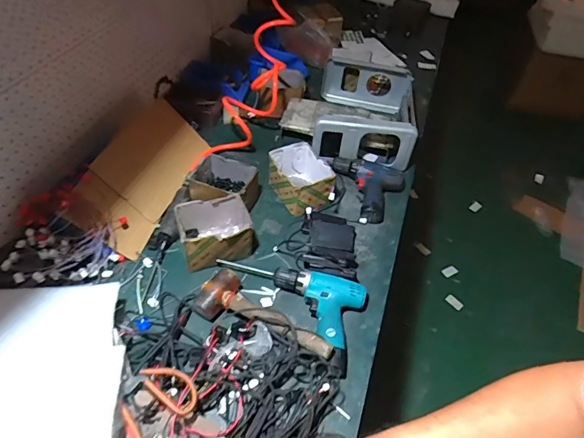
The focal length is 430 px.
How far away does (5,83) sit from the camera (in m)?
0.749

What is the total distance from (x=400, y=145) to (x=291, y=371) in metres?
0.634

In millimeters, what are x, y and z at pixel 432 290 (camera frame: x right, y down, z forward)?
(597, 302, 1824)

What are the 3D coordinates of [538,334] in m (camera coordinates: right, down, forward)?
(0.990, 0.464, 1.728)

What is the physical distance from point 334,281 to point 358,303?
64 mm

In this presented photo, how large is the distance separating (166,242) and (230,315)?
22.8 cm

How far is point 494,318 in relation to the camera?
69.98 inches

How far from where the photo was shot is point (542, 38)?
7.759 ft

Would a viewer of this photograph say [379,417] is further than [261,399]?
Yes

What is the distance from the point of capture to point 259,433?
2.215 feet

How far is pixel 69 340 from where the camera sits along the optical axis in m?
0.683

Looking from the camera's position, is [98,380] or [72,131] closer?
[98,380]

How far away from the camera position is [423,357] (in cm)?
166.5

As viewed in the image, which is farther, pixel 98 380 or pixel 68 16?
pixel 68 16

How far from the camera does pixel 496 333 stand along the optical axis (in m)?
1.726

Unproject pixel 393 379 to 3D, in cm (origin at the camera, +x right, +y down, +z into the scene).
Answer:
(39.1, 61.6, 164.9)

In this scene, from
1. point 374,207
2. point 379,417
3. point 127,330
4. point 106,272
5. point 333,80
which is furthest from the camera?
point 379,417

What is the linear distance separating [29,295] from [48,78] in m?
0.415

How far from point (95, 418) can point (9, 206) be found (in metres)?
0.470

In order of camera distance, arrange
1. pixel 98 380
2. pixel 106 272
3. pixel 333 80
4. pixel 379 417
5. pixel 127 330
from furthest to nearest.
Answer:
1. pixel 379 417
2. pixel 333 80
3. pixel 106 272
4. pixel 127 330
5. pixel 98 380

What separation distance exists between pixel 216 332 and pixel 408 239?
139.5cm

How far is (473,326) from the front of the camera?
1727mm

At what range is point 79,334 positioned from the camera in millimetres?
691
